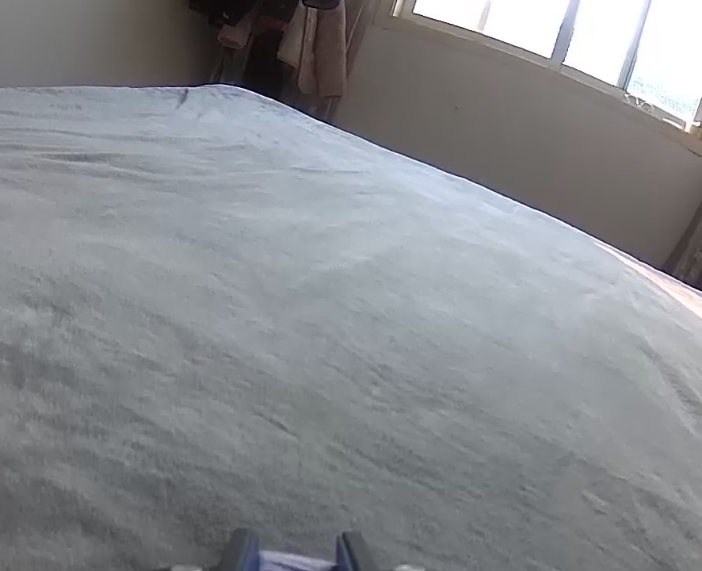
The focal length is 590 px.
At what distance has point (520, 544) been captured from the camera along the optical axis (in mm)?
199

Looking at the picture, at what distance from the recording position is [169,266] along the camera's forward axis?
1.087 ft

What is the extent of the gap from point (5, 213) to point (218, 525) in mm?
289

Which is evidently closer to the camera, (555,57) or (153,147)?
(153,147)

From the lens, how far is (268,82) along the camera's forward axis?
2360 millimetres

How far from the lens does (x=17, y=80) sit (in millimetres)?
1513

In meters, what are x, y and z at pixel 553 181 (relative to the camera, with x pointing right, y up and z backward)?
(0.822, 0.448, -2.306)

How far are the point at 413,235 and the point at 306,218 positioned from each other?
5.46 inches

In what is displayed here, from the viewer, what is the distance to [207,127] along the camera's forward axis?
962 millimetres

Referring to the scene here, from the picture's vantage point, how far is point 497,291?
52.4cm

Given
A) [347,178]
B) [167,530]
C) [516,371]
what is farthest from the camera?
[347,178]

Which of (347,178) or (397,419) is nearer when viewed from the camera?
(397,419)

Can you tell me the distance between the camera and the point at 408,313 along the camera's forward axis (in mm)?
386

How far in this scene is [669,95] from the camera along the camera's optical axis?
2.205m

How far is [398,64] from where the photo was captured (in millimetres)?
2386

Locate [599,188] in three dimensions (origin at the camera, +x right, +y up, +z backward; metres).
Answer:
(1.005, 0.428, -2.252)

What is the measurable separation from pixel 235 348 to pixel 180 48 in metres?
2.260

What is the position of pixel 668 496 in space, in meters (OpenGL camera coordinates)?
(0.176, -0.104, -0.274)

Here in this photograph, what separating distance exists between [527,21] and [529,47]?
12.4cm

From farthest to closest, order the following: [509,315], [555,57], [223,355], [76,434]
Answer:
[555,57] → [509,315] → [223,355] → [76,434]

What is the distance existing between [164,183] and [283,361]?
0.305 m

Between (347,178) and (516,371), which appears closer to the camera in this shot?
(516,371)

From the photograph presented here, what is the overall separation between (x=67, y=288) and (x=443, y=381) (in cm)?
19.7
